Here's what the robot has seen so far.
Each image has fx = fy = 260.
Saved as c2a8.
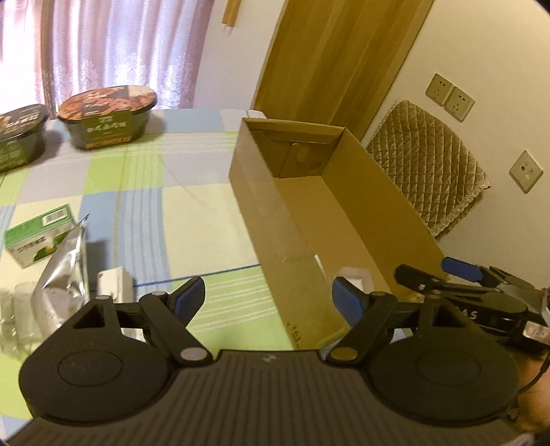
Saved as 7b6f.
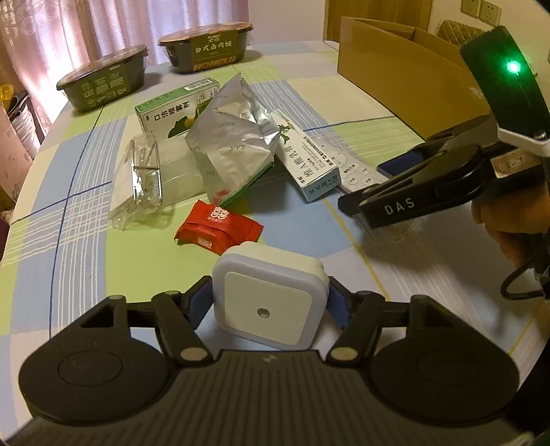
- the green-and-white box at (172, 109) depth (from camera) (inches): 11.4
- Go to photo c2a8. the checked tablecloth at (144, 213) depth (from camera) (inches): 14.5
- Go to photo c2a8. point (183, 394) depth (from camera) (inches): 1.7
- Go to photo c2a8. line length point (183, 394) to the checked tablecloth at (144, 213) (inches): 14.7
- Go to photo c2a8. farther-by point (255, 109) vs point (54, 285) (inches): 19.5
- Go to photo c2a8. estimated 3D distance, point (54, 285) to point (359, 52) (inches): 35.0
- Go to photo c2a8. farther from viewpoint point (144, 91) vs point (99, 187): point (144, 91)
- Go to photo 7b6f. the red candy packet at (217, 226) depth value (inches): 8.0
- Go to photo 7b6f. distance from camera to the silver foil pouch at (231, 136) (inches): 8.4
